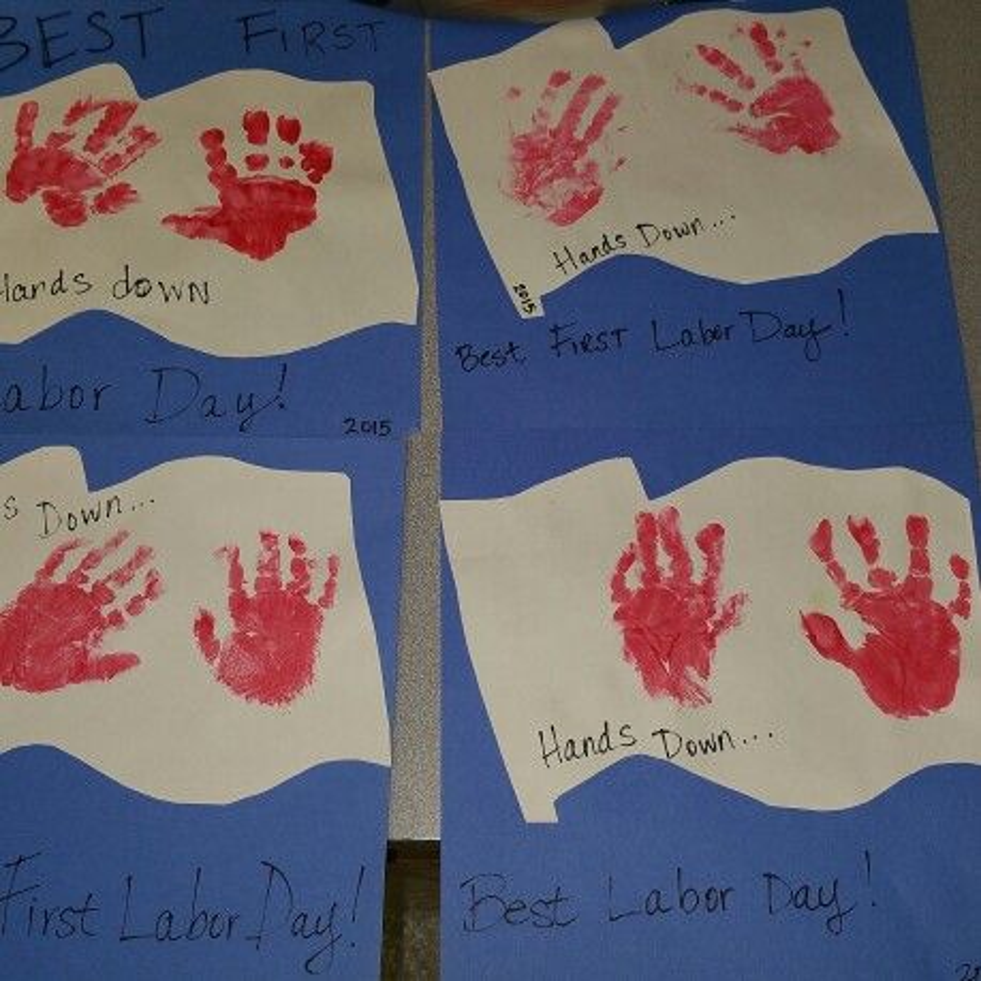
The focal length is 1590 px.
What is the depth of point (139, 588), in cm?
69.3
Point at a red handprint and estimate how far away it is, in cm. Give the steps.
Position in the image: (894, 623)
Endpoints: (853, 518), (928, 714)
Apparent size = √((928 − 853)² + (714 − 518)²) = 210 px
Actual size ≈ 9.0 cm
Distance = focal length × actual size / apparent size = 1590 × 9.0 / 210 = 68.1 cm
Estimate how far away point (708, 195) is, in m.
0.745
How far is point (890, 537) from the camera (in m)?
0.697
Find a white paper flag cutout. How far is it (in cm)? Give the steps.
Position in the image: (680, 150)
Endpoints: (454, 150), (902, 150)
Apparent size = 902 − 454 = 448 px
Actual size ≈ 21.3 cm
Distance = focal length × actual size / apparent size = 1590 × 21.3 / 448 = 75.6 cm
